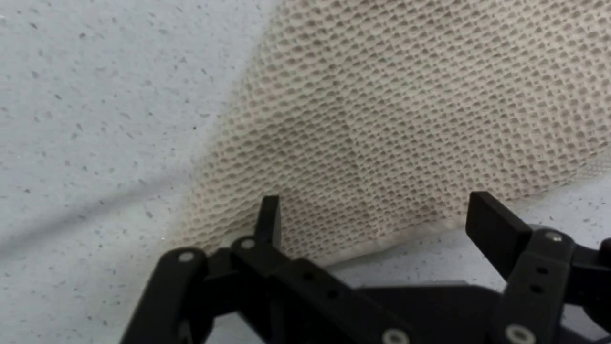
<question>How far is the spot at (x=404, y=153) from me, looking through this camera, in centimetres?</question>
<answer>18.1 centimetres.</answer>
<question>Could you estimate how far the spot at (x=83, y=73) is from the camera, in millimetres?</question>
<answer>164 millimetres.</answer>
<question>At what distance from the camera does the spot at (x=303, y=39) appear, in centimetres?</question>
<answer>15.4 centimetres.</answer>
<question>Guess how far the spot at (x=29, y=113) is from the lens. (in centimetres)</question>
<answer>17.0 centimetres.</answer>
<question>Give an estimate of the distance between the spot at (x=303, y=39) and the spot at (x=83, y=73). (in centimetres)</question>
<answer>10.5 centimetres.</answer>
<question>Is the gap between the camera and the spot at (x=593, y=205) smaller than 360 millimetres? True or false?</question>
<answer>True.</answer>
